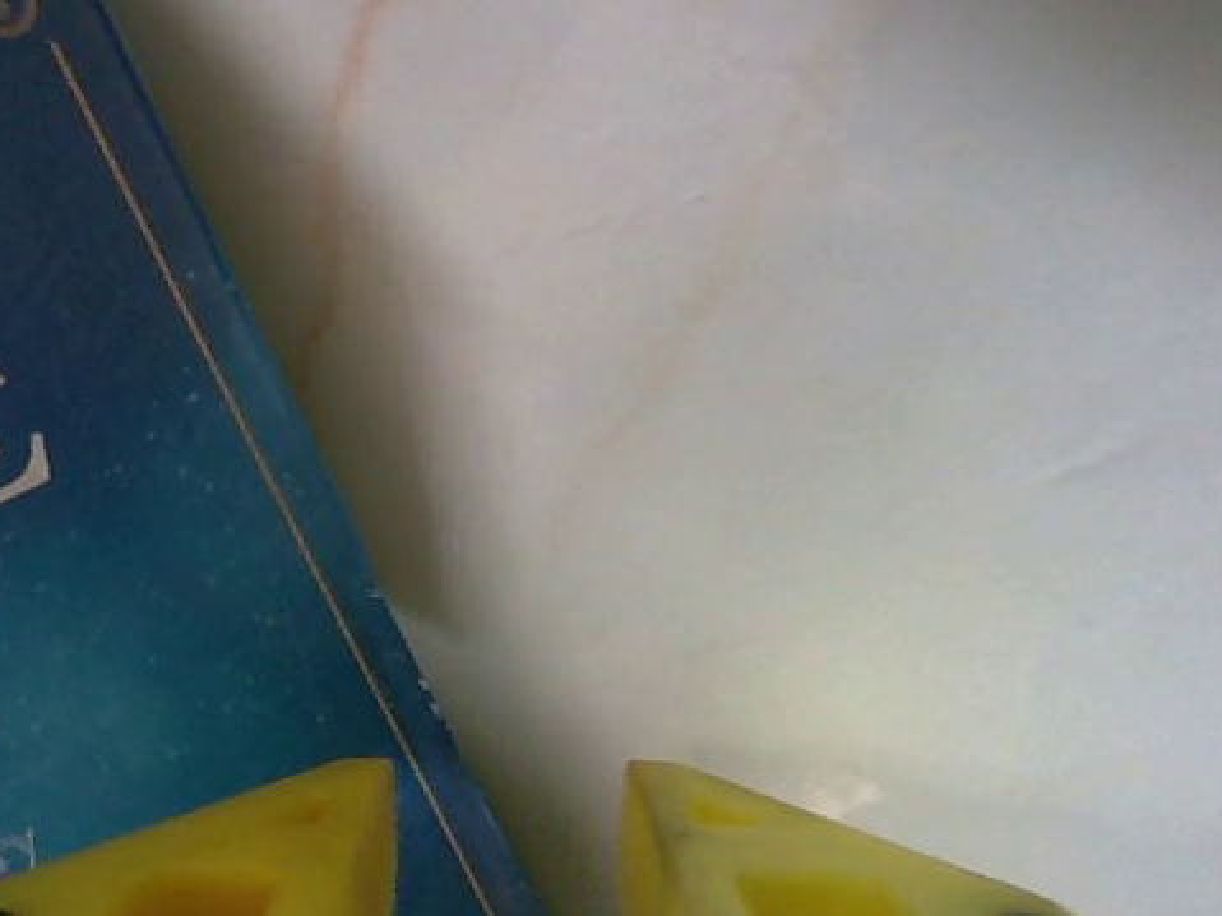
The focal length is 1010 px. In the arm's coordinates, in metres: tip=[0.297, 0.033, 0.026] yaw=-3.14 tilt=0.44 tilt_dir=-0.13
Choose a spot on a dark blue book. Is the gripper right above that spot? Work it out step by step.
Dark blue book: at (31, 595)
Spot straight below the gripper: (573, 709)
Error right in the image ≈ -0.037 m
Error up in the image ≈ 0.022 m
Image right, in the arm's axes = (cos(yaw), sin(yaw)) = (cos(-3.14), sin(-3.14)) = (-1.000, -0.002)
Image up, in the arm's axes = (-sin(yaw), cos(yaw)) = (0.002, -1.000)
Move = error right × image right + error up × image up = -0.037 × (-1.000, -0.002) + 0.022 × (0.002, -1.000) = (0.037, -0.022) m
Goal = tip + move = (0.297, 0.033) + (0.037, -0.022) = (0.334, 0.011) m
Length of the move = √(0.037² + (-0.022)²) = 0.043 m
Lined up (within 0.02 m)? 0.043 ≥ 0.02, so no
